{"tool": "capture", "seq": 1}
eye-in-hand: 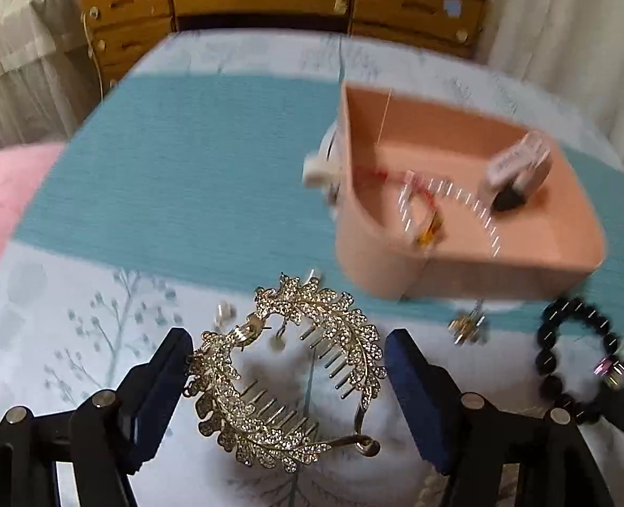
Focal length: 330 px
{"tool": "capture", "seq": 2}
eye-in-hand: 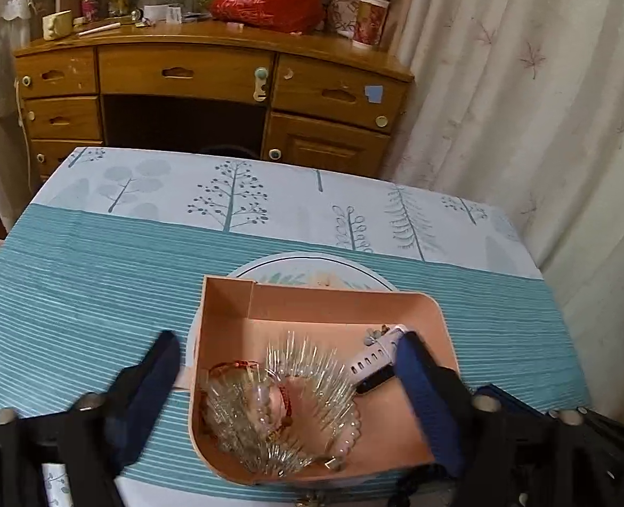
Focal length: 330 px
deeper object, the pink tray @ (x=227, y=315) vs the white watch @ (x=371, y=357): The pink tray.
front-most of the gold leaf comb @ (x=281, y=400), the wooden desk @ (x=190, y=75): The gold leaf comb.
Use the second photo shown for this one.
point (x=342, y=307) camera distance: 24.3 centimetres.
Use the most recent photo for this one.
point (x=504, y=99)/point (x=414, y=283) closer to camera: Point (x=414, y=283).
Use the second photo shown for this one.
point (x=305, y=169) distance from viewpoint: 40.6 centimetres.
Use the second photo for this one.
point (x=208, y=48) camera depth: 64.3 centimetres.
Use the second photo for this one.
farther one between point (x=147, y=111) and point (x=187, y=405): Point (x=147, y=111).
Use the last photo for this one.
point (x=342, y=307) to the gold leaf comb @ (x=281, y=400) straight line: 8.4 centimetres.
